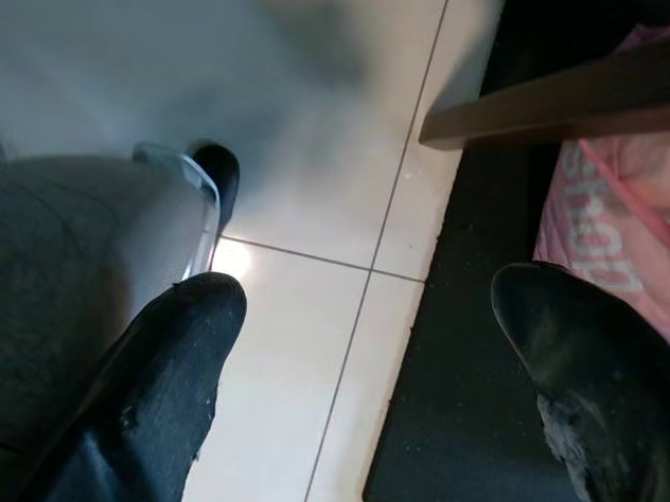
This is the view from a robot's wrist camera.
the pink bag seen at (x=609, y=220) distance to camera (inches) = 17.0
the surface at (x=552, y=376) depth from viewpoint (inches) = 3.2
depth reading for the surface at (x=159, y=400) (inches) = 2.5
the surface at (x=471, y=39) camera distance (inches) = 22.6
